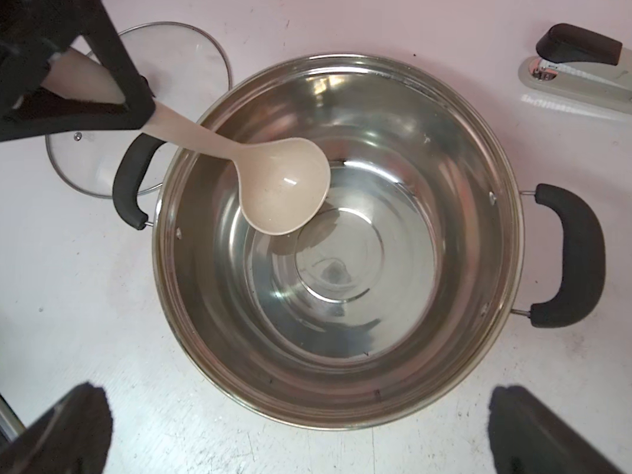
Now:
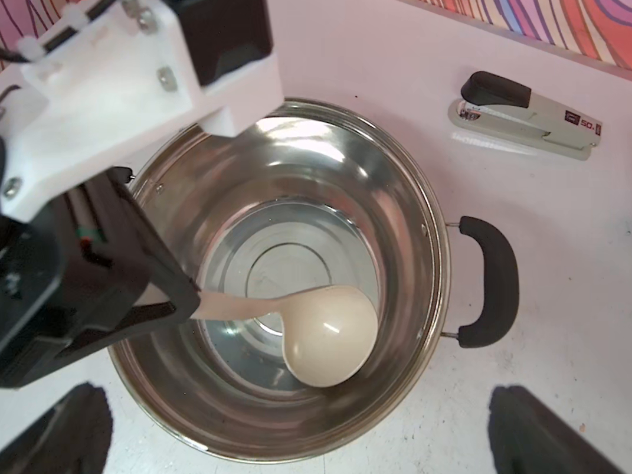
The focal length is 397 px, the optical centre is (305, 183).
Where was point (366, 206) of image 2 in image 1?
[425, 171]
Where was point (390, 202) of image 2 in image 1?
[453, 167]
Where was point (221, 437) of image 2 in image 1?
[269, 398]
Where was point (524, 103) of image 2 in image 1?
[612, 60]
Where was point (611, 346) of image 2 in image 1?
out of view
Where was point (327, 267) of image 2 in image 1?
[379, 236]
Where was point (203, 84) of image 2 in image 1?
moved
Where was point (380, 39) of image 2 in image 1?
out of view
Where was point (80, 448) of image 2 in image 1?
on the gripper
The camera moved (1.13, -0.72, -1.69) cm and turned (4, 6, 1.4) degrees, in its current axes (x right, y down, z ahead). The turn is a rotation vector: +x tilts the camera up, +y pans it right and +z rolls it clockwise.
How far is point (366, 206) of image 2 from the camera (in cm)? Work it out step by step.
In image 1: (425, 171)
Lens distortion: small
Corrected for the turn = (425, 171) rotated by (-4, -6, -1.4) degrees = (381, 196)
Disparity in x = 381 - 366 = 15 px
Pixels from centre = 381 - 305 = 76 px
Depth = (focal length · move right - pixels from centre · move ahead) / disparity = (397 · 1.13 - 76 · (-1.69)) / 15 = (448.61 - (-128.44)) / 15 = 577.05 / 15 = 38.5 cm
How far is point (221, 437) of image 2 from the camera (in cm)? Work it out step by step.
In image 1: (269, 398)
Lens distortion: small, but non-square pixels can throw off triangulation
Depth ≈ 25.8 cm
